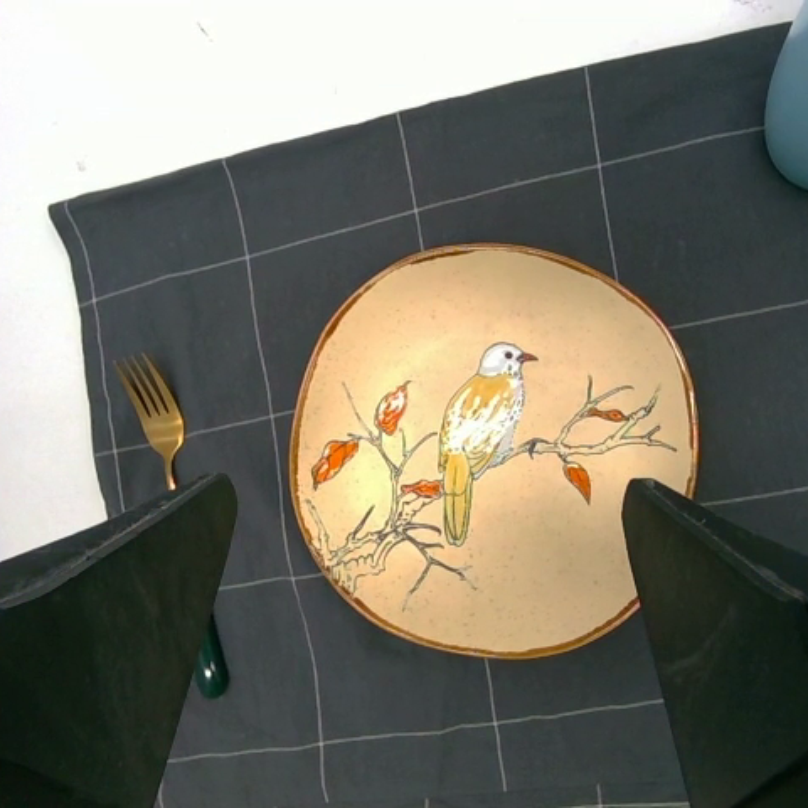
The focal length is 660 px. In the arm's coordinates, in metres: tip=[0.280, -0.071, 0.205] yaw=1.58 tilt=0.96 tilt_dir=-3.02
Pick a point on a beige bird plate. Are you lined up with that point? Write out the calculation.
Beige bird plate: pixel (494, 448)
Going straight down, the gripper lands at: (499, 474)
Gap right in the image ≈ -0.003 m
Gap up in the image ≈ 0.013 m
Image right, in the arm's axes = (cos(yaw), sin(yaw)) = (cos(1.58), sin(1.58)) = (-0.009, 1.000)
Image up, in the arm's axes = (-sin(yaw), cos(yaw)) = (-1.000, -0.009)
Move = gap right × image right + gap up × image up = -0.003 × (-0.009, 1.000) + 0.013 × (-1.000, -0.009) = (-0.013, -0.003) m
Target = tip + move = (0.280, -0.071) + (-0.013, -0.003) = (0.267, -0.074) m
Distance to move = √((-0.013)² + (-0.003)²) = 0.013 m
Lined up (within 0.02 m)? 0.013 < 0.02, so yes
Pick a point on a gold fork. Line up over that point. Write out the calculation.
Gold fork: pixel (159, 421)
Going straight down, the gripper lands at: (499, 474)
Gap right in the image ≈ -0.191 m
Gap up in the image ≈ 0.029 m
Image right, in the arm's axes = (cos(yaw), sin(yaw)) = (cos(1.58), sin(1.58)) = (-0.009, 1.000)
Image up, in the arm's axes = (-sin(yaw), cos(yaw)) = (-1.000, -0.009)
Move = gap right × image right + gap up × image up = -0.191 × (-0.009, 1.000) + 0.029 × (-1.000, -0.009) = (-0.027, -0.191) m
Target = tip + move = (0.280, -0.071) + (-0.027, -0.191) = (0.253, -0.262) m
Distance to move = √((-0.027)² + (-0.191)²) = 0.193 m
Lined up before moving (within 0.02 m)? 0.193 ≥ 0.02, so no
